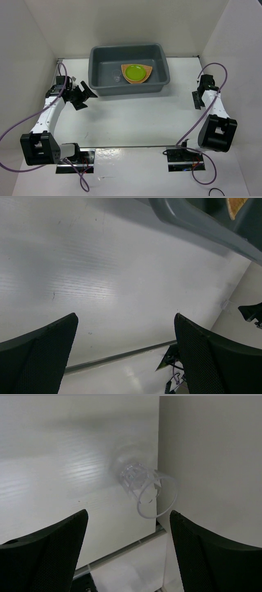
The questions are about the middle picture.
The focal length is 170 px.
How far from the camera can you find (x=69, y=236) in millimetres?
225

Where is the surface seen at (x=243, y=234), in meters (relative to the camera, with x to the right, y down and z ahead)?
(0.311, -0.170, 0.457)

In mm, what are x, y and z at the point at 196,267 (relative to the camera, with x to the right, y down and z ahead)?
(186, -81, 467)

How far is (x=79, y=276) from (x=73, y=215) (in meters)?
0.089

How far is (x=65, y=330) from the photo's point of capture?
4.75 inches

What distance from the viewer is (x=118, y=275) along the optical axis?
0.310 m

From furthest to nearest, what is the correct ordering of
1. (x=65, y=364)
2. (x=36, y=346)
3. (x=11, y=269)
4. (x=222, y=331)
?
(x=222, y=331) > (x=11, y=269) > (x=65, y=364) > (x=36, y=346)

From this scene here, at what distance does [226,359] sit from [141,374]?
570mm

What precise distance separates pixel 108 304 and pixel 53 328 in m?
0.222

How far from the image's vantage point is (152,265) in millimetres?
352

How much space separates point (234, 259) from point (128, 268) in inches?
18.92

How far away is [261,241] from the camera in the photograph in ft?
1.414

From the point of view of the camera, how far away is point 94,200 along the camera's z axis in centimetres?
22.1

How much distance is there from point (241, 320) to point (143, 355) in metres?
0.543

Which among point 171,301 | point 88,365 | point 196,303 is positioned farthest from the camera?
point 196,303

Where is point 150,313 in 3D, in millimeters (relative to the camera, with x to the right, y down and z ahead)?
(49, 44, 432)

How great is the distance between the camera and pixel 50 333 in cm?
9.9

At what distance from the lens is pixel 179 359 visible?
695mm

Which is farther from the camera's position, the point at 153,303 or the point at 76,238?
the point at 153,303

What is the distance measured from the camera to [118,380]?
1.612 feet

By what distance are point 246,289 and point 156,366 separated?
1.773 feet

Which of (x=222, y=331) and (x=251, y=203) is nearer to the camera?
(x=251, y=203)
